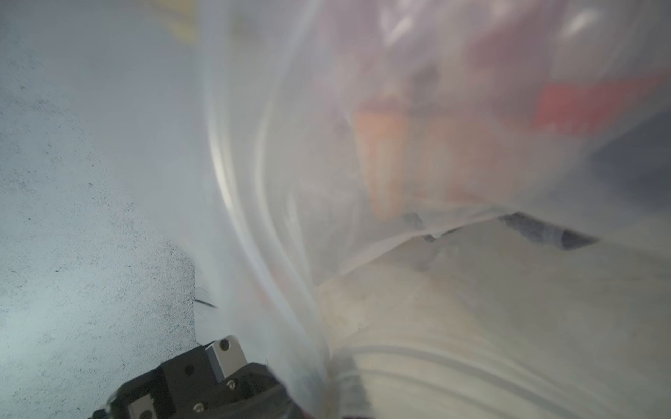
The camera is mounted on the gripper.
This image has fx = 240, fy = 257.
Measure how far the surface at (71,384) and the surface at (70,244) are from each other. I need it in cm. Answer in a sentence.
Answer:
The direct distance between the surface at (71,384) and the surface at (70,244) works out to 31.7 centimeters.
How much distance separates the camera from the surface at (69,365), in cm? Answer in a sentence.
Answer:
In this image, the depth of the surface at (69,365) is roughly 55.5 centimeters.
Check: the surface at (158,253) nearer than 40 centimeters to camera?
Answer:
No.
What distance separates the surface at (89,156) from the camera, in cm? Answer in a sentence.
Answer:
The range from the camera to the surface at (89,156) is 51.3 centimeters.
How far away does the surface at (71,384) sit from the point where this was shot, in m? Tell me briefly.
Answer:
The surface at (71,384) is at a depth of 0.559 meters.
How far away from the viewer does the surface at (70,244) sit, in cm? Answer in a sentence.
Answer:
The estimated depth of the surface at (70,244) from the camera is 52.9 centimeters.
